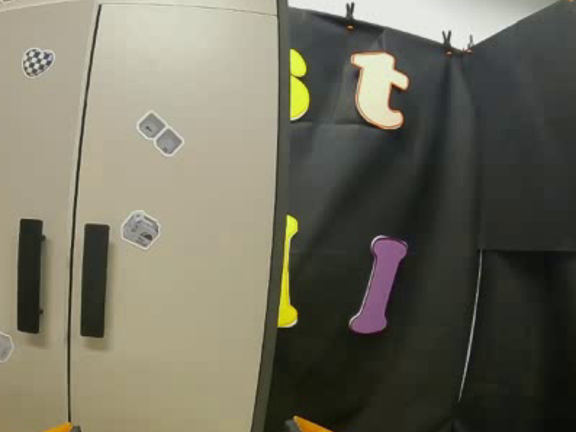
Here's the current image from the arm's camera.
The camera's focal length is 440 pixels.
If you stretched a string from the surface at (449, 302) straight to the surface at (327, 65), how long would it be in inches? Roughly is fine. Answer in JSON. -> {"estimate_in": 32}
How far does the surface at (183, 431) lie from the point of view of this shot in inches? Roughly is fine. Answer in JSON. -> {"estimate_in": 19}
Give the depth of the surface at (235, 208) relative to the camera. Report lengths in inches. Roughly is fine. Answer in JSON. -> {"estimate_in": 21}
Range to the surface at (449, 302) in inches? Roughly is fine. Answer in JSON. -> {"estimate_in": 47}
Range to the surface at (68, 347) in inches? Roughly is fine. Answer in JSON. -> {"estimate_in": 18}
